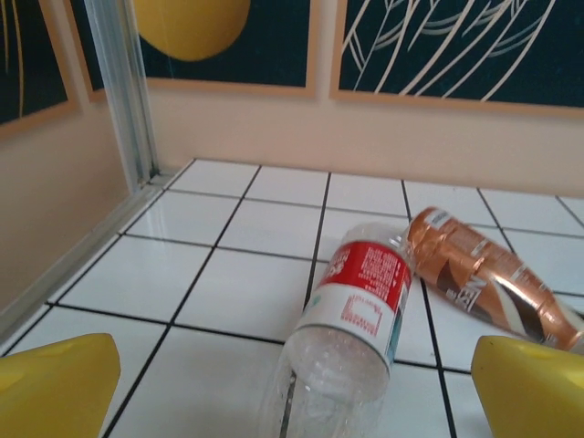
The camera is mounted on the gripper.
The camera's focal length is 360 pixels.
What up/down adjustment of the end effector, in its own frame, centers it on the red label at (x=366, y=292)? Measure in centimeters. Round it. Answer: 7 cm down
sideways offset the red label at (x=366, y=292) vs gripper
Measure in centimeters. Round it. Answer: 4 cm to the right
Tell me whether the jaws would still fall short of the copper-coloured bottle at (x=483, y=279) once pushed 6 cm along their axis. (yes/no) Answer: yes
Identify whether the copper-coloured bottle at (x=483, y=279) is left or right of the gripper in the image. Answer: right
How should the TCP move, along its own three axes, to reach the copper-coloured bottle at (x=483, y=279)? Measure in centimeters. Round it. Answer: 14 cm to the right, 9 cm down, 15 cm forward
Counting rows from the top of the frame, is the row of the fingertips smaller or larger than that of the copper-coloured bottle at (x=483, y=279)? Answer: larger
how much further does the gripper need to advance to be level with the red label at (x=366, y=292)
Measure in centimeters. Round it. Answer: approximately 11 cm
